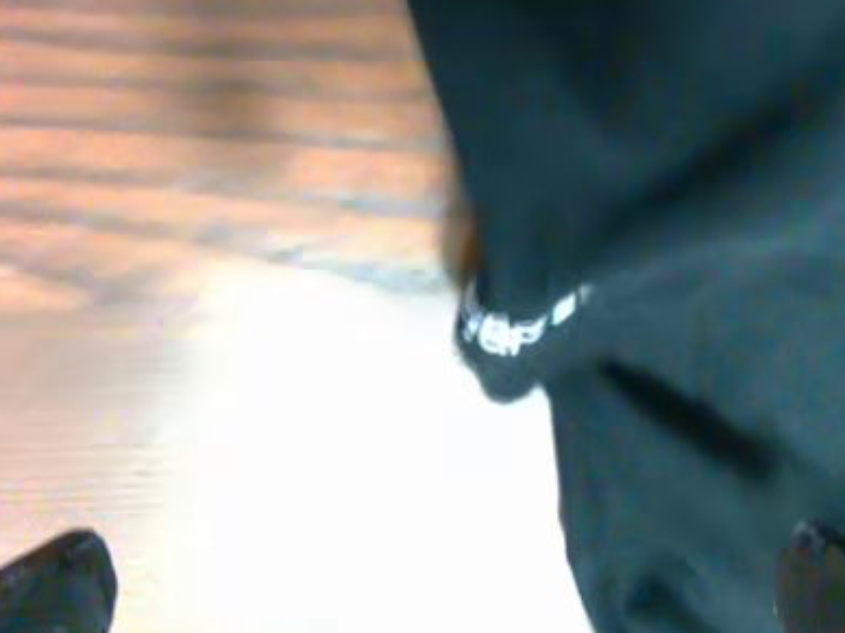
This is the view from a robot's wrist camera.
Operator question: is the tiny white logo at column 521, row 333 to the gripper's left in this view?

Nope

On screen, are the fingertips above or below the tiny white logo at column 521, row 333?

Below

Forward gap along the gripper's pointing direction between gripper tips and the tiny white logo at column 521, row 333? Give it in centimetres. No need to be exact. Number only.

10

